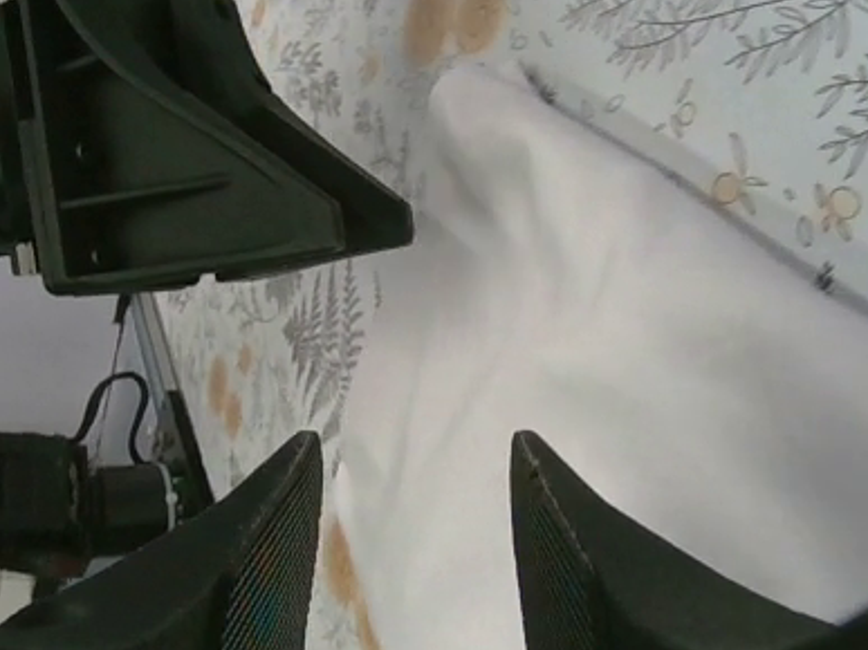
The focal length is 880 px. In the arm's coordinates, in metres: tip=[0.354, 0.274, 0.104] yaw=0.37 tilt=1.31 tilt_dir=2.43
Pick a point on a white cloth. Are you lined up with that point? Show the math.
White cloth: at (813, 451)
Spot straight below the gripper: (761, 454)
Gap right in the picture ~ 0.011 m
Gap up in the picture ~ 0.000 m
Picture right, in the arm's axes = (cos(yaw), sin(yaw)) = (cos(0.37), sin(0.37)) = (0.932, 0.362)
Picture up, in the arm's axes = (-sin(yaw), cos(yaw)) = (-0.362, 0.932)
Move = gap right * picture right + gap up * picture up = 0.011 * (0.932, 0.362) + 0.000 * (-0.362, 0.932) = (0.010, 0.004) m
Goal = tip + move = (0.354, 0.274) + (0.010, 0.004) = (0.364, 0.278) m
Length of the move = sqrt(0.010**2 + 0.004**2) = 0.011 m
Lined up (within 0.02 m)? 0.011 < 0.02, so yes
